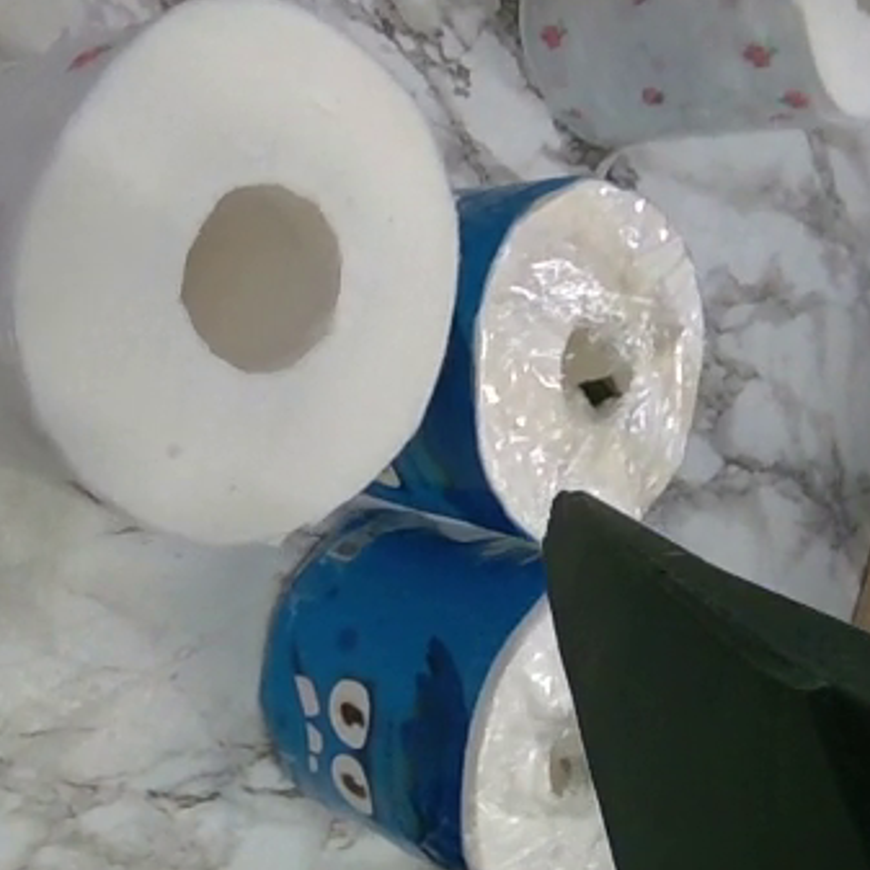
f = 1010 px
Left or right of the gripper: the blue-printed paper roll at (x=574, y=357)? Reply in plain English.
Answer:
Measured against the claw, the blue-printed paper roll at (x=574, y=357) lies right.
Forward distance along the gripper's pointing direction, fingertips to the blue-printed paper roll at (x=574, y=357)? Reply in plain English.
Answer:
Moving straight along its axis, the tool tip reaches the level of the blue-printed paper roll at (x=574, y=357) after 4.3 in.
